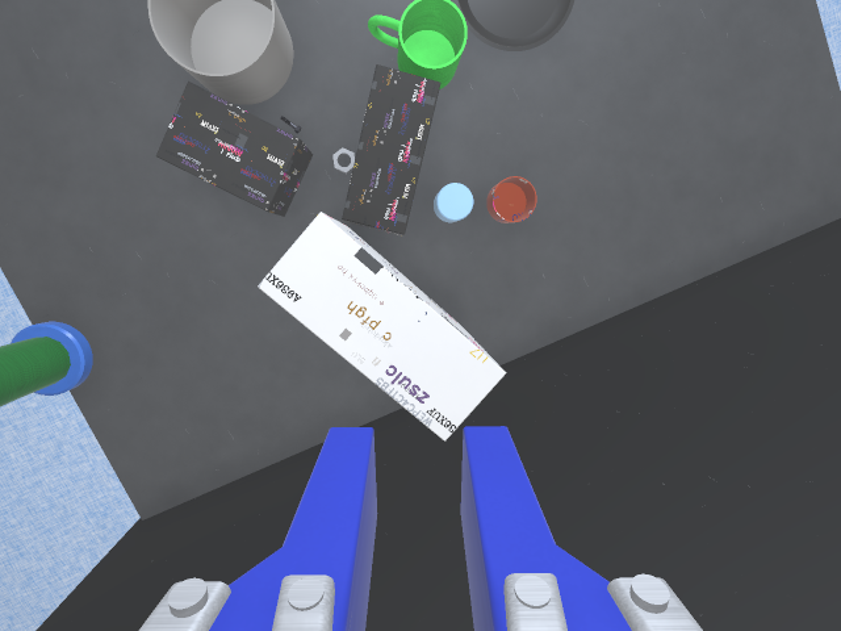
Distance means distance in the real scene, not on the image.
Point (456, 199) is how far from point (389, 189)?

84 mm

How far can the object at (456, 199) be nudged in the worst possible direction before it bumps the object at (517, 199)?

24 mm

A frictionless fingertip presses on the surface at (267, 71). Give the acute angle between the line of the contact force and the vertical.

90 degrees

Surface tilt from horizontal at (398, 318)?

0 degrees

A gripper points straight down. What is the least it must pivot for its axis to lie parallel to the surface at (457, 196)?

90 degrees

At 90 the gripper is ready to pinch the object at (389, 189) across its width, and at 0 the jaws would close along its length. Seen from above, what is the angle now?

76 degrees

